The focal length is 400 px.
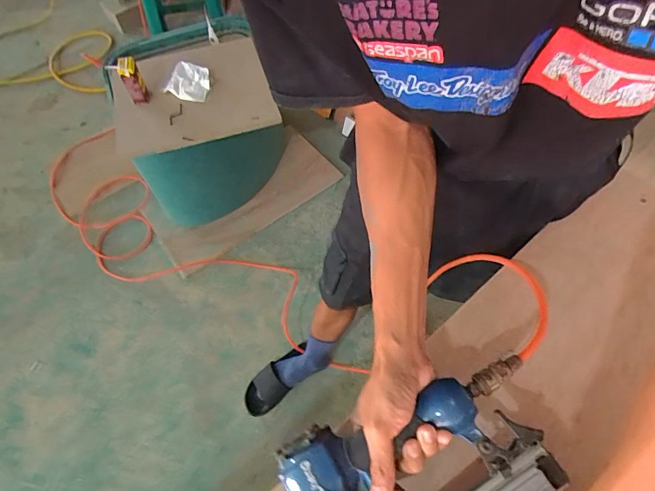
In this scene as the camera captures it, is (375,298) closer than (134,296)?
Yes

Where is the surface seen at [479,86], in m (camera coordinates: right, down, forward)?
(0.108, -0.113, 0.286)

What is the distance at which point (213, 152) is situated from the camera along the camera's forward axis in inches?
52.89

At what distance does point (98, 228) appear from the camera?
1490mm

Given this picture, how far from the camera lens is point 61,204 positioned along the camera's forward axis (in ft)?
4.710

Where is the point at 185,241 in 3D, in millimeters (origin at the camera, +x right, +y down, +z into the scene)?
(-530, -14, 1482)

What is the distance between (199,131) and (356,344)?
2.913 feet

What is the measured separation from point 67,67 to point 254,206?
1027 millimetres

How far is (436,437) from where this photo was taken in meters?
0.378

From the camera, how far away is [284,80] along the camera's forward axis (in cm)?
39.3

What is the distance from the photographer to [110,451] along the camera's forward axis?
114.2cm

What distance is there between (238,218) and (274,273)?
26.8 centimetres

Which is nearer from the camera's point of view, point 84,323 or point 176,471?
point 176,471

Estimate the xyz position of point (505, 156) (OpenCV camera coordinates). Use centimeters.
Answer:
(16.7, -8.4, 38.0)

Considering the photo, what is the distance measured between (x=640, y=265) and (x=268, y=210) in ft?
3.923

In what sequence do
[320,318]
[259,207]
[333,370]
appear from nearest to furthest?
[320,318]
[333,370]
[259,207]

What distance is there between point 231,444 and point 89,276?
79.3 centimetres

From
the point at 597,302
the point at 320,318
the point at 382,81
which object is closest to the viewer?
the point at 382,81

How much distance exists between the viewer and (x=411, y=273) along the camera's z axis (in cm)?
41.1

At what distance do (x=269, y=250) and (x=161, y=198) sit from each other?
16.41 inches

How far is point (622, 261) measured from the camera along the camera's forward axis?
527 mm

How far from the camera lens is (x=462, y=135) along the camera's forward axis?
36.7cm

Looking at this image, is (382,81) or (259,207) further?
(259,207)
